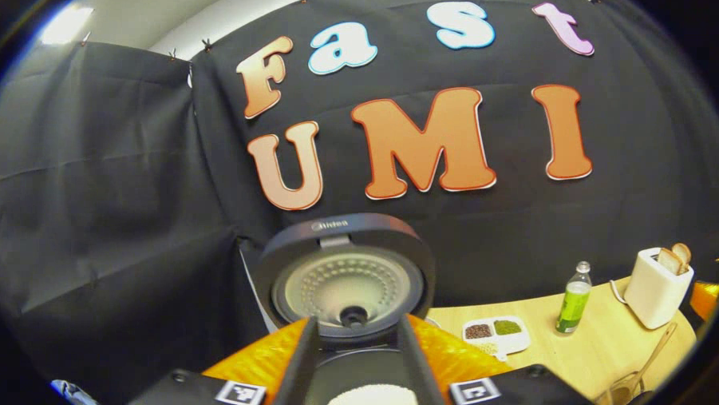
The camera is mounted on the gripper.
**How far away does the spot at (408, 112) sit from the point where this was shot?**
About 63.9 centimetres

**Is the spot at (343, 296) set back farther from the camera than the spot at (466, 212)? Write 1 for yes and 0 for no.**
0

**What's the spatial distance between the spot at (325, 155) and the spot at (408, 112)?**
About 28.7 centimetres

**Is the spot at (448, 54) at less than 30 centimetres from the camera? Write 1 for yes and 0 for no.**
0

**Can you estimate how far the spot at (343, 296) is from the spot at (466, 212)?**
About 45.8 centimetres

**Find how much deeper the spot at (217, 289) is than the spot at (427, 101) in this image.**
About 22.8 centimetres

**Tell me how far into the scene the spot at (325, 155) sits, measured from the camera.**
About 75.6 centimetres

